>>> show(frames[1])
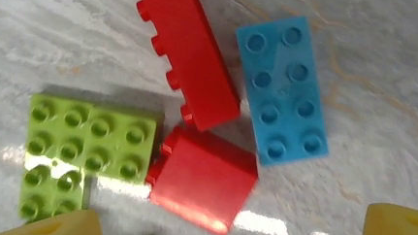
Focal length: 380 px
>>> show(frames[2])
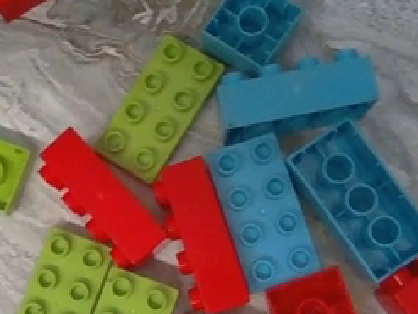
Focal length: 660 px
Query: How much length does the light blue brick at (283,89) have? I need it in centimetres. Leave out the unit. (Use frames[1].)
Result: 6.3
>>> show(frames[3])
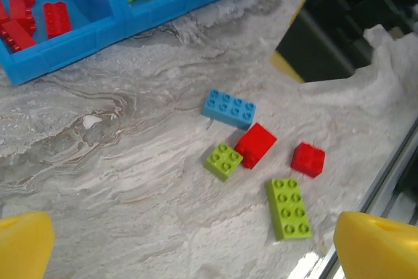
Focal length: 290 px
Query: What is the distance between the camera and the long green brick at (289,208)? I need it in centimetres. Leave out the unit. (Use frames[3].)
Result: 30.3
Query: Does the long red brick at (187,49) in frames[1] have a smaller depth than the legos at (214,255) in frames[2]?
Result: yes
